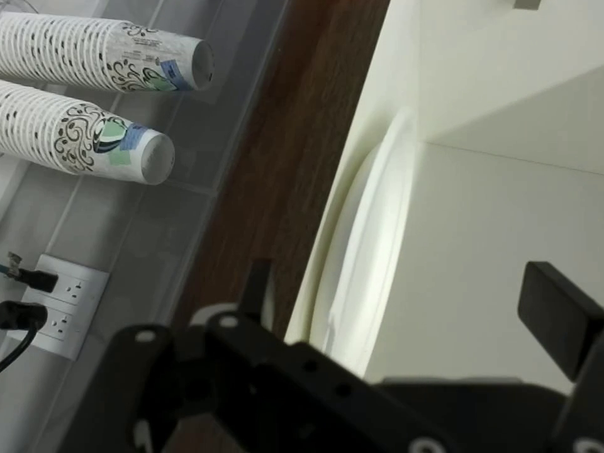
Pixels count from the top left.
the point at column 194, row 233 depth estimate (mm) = 614
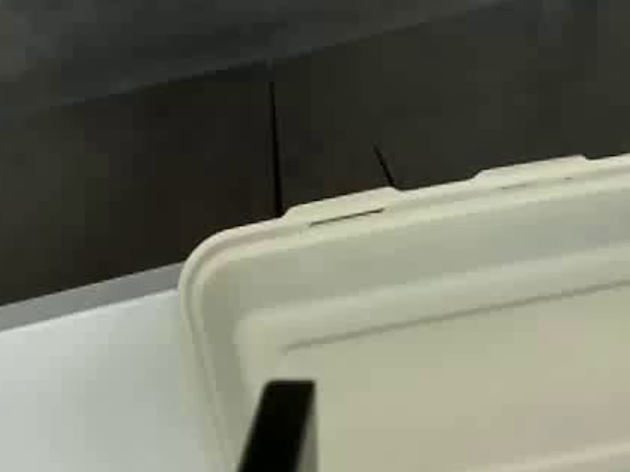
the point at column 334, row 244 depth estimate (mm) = 462
